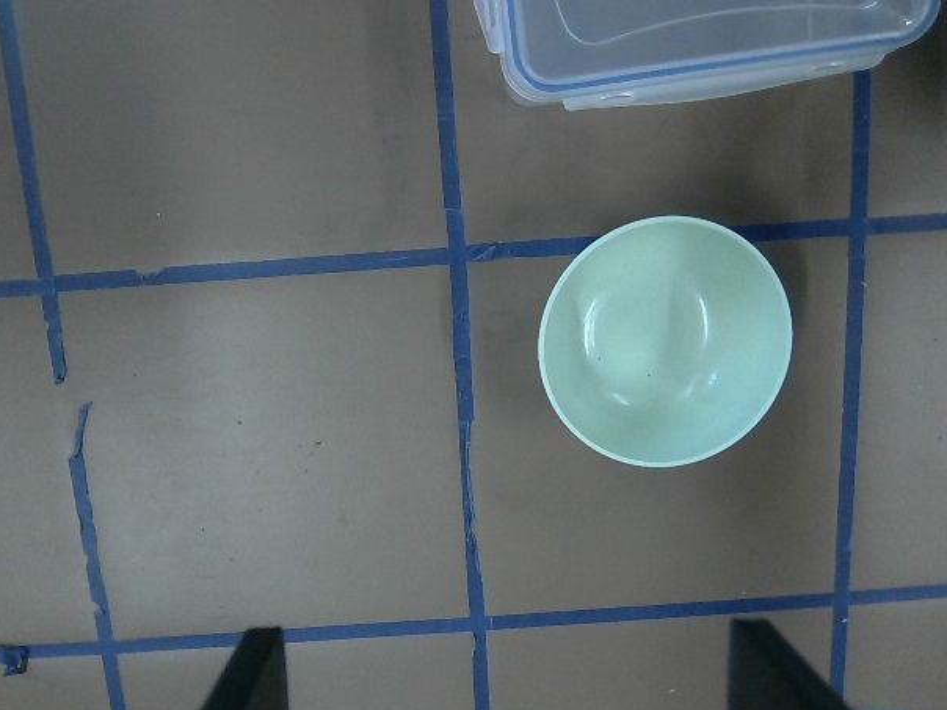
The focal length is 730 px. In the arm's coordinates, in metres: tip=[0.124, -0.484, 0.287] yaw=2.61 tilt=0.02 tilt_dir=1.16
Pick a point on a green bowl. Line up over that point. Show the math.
Green bowl: at (667, 336)
Going straight down, the gripper lands at: (467, 407)
Offset right in the picture ~ 0.121 m
Offset up in the picture ~ 0.042 m
Picture right, in the arm's axes = (cos(yaw), sin(yaw)) = (cos(2.61), sin(2.61)) = (-0.862, 0.507)
Picture up, in the arm's axes = (-sin(yaw), cos(yaw)) = (-0.507, -0.862)
Move = offset right * picture right + offset up * picture up = 0.121 * (-0.862, 0.507) + 0.042 * (-0.507, -0.862) = (-0.126, 0.025) m
New position = tip + move = (0.124, -0.484) + (-0.126, 0.025) = (-0.002, -0.459) m
Length of the move = sqrt((-0.126)**2 + 0.025**2) = 0.128 m
Lined up before the move (within 0.02 m)? 0.128 >= 0.02, so no
